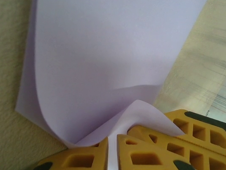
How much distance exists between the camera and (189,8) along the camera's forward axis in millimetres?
100

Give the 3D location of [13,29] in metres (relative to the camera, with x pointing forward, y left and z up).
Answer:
(0.037, 0.023, 0.013)

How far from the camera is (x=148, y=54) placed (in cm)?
8.8

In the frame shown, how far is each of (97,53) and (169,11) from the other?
4.9 centimetres

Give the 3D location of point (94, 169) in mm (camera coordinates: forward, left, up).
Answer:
(59, 7, -30)

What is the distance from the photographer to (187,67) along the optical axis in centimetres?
15.4

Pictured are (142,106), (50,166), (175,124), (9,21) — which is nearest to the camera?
(9,21)

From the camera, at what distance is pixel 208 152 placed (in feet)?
0.329

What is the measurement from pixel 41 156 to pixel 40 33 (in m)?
0.048

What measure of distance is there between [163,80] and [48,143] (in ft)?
0.292

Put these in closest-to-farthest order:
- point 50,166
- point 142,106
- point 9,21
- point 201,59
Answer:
point 9,21 < point 50,166 < point 142,106 < point 201,59

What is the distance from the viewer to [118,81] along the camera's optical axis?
0.079 metres

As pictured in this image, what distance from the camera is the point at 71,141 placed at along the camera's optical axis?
74 millimetres

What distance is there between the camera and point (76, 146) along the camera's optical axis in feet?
0.247

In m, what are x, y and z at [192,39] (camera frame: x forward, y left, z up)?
(0.129, -0.062, 0.036)

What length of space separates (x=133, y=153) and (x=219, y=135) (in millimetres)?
73

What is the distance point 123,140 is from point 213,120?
0.246ft

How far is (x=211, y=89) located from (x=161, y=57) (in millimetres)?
317

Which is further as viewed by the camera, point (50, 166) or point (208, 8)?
point (208, 8)

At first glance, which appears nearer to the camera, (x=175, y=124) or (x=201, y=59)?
(x=175, y=124)

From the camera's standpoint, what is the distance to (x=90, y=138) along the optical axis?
0.260 feet

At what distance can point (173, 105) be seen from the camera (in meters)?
0.185

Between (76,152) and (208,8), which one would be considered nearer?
(76,152)
